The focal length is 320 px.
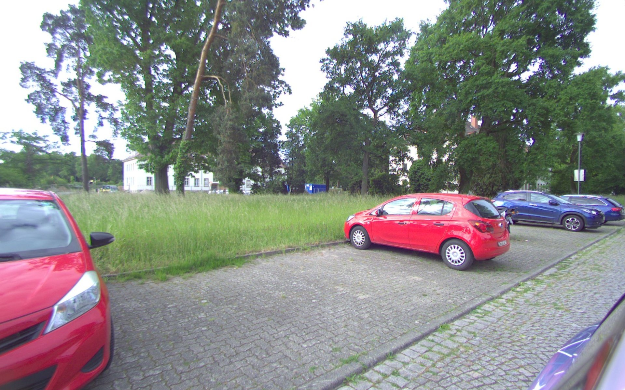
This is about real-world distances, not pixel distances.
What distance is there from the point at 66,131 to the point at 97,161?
6.02m

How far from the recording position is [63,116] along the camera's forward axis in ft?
123

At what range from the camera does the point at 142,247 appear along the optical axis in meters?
6.22

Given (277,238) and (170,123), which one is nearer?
(277,238)

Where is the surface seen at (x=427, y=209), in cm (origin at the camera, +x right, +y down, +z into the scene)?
(267, 38, 725)

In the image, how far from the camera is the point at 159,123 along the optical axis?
25159 millimetres

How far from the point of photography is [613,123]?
5459cm

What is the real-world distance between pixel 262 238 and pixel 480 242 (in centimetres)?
482

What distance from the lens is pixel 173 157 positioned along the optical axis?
2693 cm

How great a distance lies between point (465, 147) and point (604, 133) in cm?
3824

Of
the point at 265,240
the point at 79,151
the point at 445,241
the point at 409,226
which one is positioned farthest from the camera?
the point at 79,151

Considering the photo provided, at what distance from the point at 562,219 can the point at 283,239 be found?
1233 centimetres

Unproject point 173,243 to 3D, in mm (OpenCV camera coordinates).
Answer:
(-2740, 1019, 6547)

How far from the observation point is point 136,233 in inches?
262

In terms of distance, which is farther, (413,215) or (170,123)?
(170,123)

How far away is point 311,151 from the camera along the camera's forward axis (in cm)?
5857

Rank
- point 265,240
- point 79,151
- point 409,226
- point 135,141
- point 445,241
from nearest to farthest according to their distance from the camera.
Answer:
point 445,241
point 409,226
point 265,240
point 135,141
point 79,151

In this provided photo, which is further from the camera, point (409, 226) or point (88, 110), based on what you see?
point (88, 110)

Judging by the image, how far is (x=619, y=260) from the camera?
705cm

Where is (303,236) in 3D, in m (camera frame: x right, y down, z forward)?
(-0.13, 1.15, 8.59)

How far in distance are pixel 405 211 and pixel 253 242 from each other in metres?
3.68

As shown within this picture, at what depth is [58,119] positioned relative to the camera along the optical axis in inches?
1468

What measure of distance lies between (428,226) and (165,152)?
83.3ft
